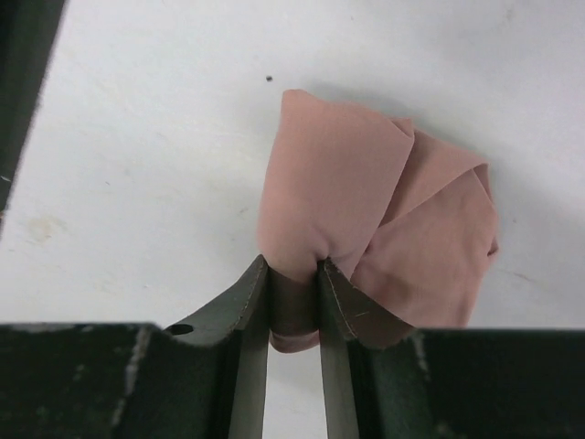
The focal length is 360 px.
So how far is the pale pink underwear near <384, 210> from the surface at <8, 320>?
roughly 19.0 centimeters
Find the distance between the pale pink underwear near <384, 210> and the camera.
roughly 13.5 centimeters
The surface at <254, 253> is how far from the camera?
roughly 16.4 centimeters
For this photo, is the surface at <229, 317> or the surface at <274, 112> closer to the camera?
the surface at <229, 317>
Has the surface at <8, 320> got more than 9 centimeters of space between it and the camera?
yep
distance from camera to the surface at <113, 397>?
roughly 3.1 centimeters
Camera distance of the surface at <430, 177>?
roughly 13.6 centimeters
